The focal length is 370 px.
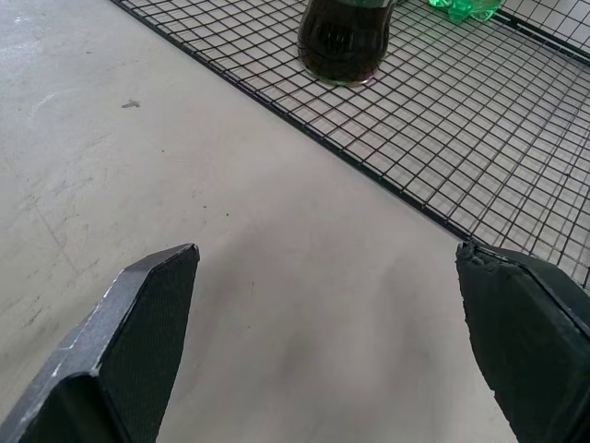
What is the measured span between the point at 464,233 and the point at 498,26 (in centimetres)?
25.7

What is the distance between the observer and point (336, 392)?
11.2 cm

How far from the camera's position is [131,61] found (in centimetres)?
19.2

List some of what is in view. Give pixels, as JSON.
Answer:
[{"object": "glass bottle", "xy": [348, 37]}]

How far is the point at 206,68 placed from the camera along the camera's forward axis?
0.663ft

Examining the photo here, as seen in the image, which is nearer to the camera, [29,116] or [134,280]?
[134,280]

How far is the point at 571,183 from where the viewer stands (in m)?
0.21

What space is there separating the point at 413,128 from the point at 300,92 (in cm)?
6.8

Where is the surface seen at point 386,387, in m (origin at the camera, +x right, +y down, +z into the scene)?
(0.029, 0.053, 0.115)

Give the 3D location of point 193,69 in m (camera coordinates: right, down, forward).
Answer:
(-0.055, -0.083, 0.199)

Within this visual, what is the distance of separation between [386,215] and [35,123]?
0.16 metres

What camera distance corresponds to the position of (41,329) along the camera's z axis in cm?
10.7

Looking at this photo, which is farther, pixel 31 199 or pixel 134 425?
pixel 31 199

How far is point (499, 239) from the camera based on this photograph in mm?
171

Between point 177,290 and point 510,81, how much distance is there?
0.29 metres

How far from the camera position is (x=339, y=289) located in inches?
5.32

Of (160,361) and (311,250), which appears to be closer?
(160,361)

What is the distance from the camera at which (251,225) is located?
145 mm
